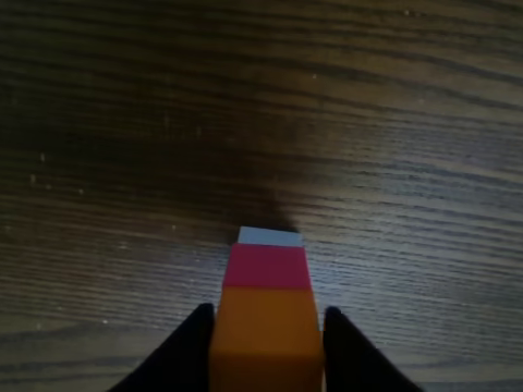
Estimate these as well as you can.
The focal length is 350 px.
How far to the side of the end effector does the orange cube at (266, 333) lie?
right by 0.1 centimeters
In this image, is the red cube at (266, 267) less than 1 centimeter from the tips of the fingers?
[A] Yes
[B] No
B
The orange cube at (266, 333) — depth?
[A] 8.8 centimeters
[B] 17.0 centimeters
A
